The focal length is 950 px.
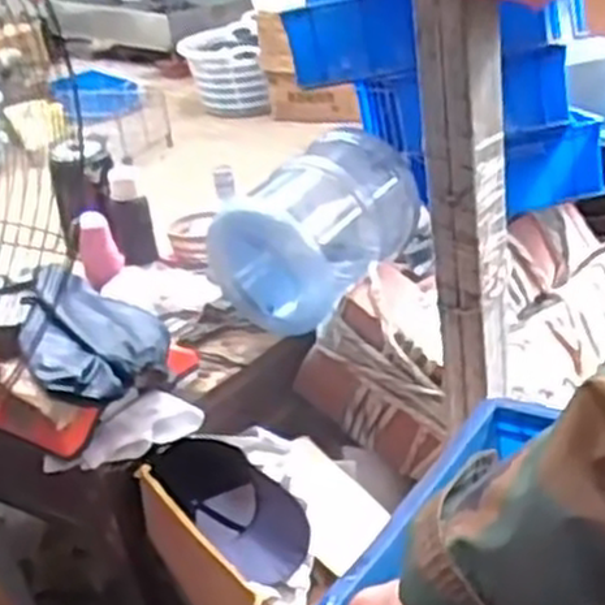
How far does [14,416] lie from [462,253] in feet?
2.587

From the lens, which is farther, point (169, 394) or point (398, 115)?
point (398, 115)

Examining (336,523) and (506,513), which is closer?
(506,513)

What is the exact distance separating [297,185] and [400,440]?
52.6cm

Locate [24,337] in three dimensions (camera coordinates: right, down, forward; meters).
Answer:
(-0.452, 0.063, 1.604)

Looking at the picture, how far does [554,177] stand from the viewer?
6.514 feet

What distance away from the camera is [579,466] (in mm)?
358

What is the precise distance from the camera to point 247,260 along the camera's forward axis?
184.3 centimetres

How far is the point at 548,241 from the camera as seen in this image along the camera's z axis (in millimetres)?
2127

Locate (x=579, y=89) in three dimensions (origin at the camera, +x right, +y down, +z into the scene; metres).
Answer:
(0.747, -0.566, 2.595)

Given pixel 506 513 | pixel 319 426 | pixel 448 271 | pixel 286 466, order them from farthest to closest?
pixel 319 426, pixel 286 466, pixel 448 271, pixel 506 513

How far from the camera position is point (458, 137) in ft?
4.321

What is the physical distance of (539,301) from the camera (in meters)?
2.025

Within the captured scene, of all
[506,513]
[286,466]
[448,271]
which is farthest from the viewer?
[286,466]

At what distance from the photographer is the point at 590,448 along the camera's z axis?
361 mm

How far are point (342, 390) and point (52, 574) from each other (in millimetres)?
770

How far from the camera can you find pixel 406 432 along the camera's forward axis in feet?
5.925

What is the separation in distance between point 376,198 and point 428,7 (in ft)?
2.292

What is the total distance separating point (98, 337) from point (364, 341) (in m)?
0.488

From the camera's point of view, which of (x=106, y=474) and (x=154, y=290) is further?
(x=154, y=290)

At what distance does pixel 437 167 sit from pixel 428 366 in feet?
1.483

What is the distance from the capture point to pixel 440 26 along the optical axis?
50.06 inches

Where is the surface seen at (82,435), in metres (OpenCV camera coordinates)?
(-0.355, 0.219, 1.565)
